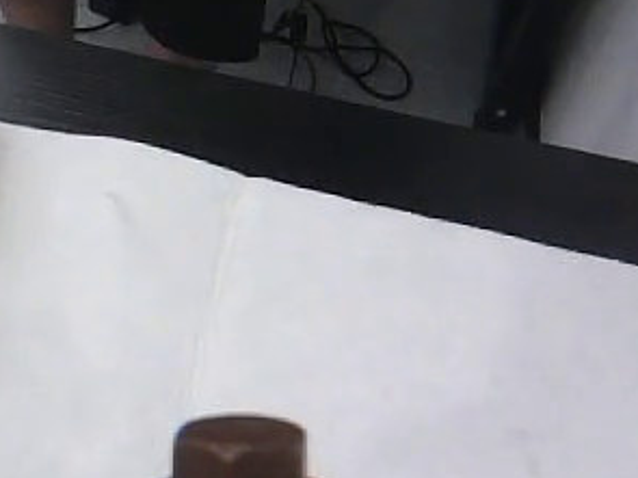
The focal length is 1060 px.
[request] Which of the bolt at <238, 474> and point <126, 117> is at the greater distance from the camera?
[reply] Point <126, 117>, by depth.
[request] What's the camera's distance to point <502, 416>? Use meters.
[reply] About 0.501 meters.
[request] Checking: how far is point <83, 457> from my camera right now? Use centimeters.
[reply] It's 45.2 centimeters away.
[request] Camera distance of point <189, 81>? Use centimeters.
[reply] 60.2 centimeters from the camera.
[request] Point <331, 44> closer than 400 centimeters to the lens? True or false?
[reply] True.
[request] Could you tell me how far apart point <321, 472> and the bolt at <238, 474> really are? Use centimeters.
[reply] I'd say 36.7 centimeters.
